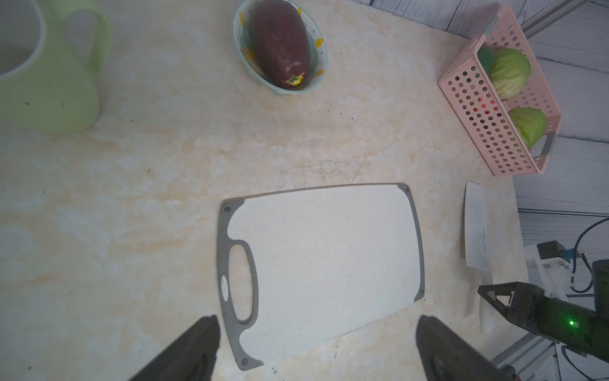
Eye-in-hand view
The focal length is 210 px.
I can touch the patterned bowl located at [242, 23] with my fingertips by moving 8.2 cm to the left, 14.9 cm up and 25.8 cm forward.
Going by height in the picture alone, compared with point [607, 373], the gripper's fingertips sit higher.
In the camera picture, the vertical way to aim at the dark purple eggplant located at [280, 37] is up.
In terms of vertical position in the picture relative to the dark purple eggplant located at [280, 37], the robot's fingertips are further down.
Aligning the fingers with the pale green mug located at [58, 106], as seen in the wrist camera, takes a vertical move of 7.2 cm up.
